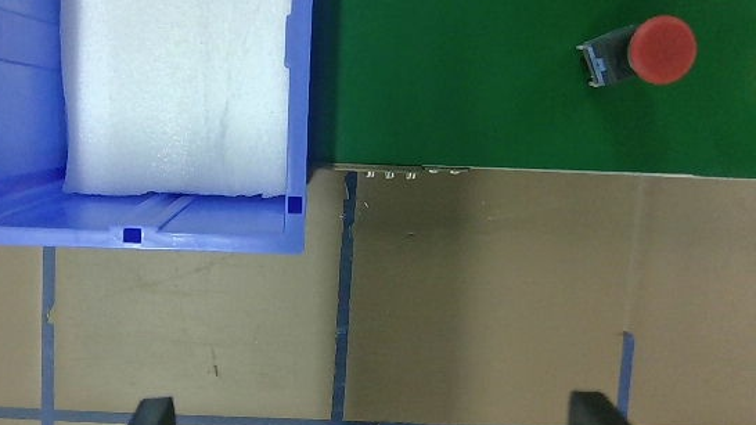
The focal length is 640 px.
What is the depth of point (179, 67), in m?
0.468
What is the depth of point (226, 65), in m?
0.469
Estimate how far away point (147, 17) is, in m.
0.464
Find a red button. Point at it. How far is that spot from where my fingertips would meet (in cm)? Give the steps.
Where the fingertips would meet: at (366, 409), depth ≈ 16.0 cm
Red button: at (662, 53), depth ≈ 38.7 cm
Ahead = object depth - fingertip depth = 38.7 - 16.0 = 22.7 cm
Right of the fingertips ≈ 19.6 cm
Down from the fingertips ≈ -13.4 cm
Distance = √(ahead² + right² + down²) = √(22.7² + 19.6² + (-13.4)²) = 32.8 cm
